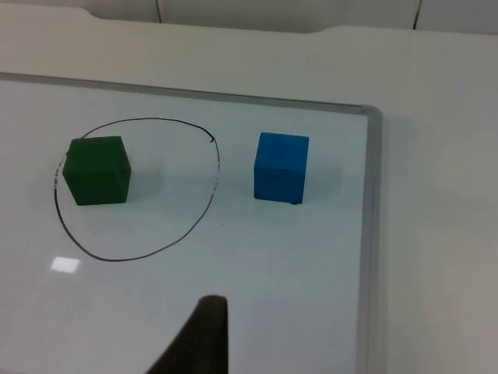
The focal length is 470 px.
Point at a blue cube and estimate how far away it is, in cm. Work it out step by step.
Position in the image: (280, 166)
Edge pixels: (276, 201), (283, 134)
Size in pixels = sqrt((283 - 276)^2 + (201 - 134)^2) = 67 px
Actual size: about 6.6 cm
Distance from the camera = focal length * actual size / size in pixels = 470 * 6.6 / 67 = 46.3 cm
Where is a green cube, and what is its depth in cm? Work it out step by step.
Position in the image: (97, 169)
Edge pixels: (62, 173), (130, 168)
Size in pixels = sqrt((130 - 62)^2 + (173 - 168)^2) = 68 px
Actual size: about 6.7 cm
Distance from the camera = focal length * actual size / size in pixels = 470 * 6.7 / 68 = 46.3 cm
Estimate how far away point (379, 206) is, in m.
0.469
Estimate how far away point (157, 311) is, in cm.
40.4
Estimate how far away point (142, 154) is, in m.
0.534
